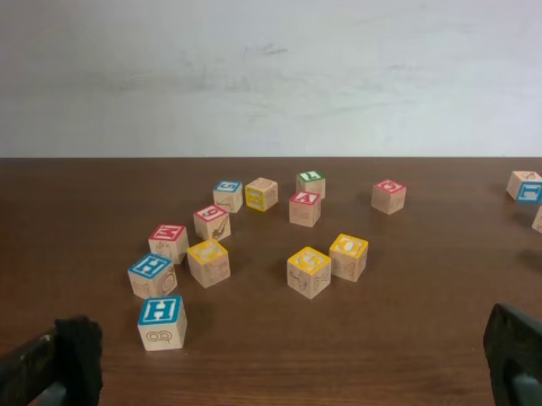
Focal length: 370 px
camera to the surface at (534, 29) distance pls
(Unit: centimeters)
50.5cm
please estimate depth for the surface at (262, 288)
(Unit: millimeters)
349mm
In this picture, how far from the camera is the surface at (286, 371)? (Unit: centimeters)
27.3cm
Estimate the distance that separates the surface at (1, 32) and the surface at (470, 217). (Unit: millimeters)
725mm
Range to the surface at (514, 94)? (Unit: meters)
0.551m
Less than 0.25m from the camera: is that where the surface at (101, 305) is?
Nope
